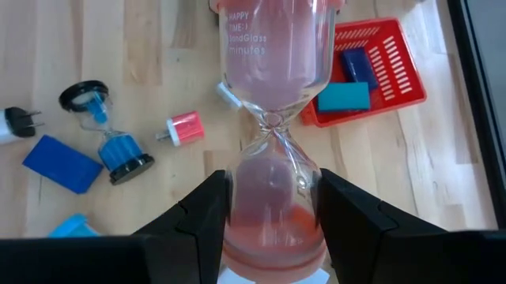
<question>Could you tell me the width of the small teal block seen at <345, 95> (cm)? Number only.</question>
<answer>3.4</answer>
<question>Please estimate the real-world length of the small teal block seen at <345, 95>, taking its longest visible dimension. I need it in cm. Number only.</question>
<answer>6.2</answer>
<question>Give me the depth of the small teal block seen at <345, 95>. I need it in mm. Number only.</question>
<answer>319</answer>
